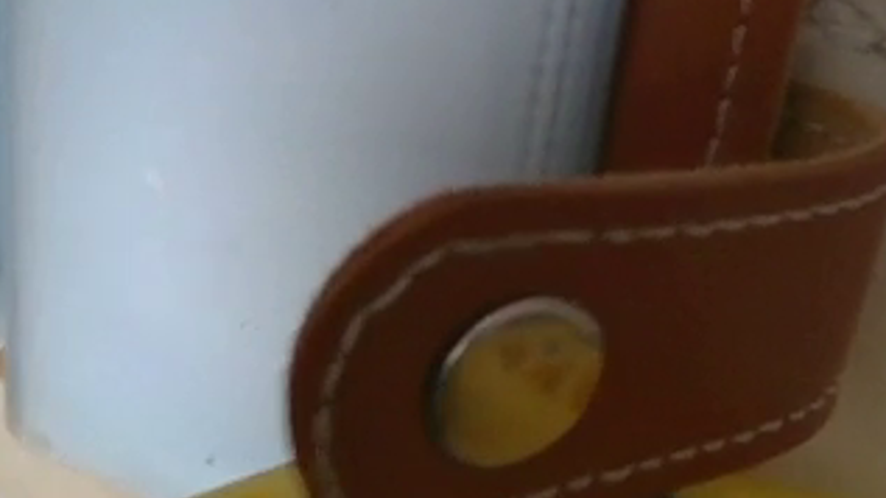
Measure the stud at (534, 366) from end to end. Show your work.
Actual size ≈ 1.1 cm
Edge pixels: (449, 452), (585, 316)
Apparent size = √((585 - 449)² + (452 - 316)²) = 192 px
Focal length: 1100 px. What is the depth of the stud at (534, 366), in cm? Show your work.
Depth = focal length · actual size / apparent size = 1100 · 1.1 / 192 = 6.3 cm
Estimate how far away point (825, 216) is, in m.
0.070
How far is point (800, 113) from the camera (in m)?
0.084
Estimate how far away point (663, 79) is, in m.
0.080
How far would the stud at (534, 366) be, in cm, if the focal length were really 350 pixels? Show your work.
Depth = focal length · actual size / apparent size = 350 · 1.1 / 192 = 2.0 cm
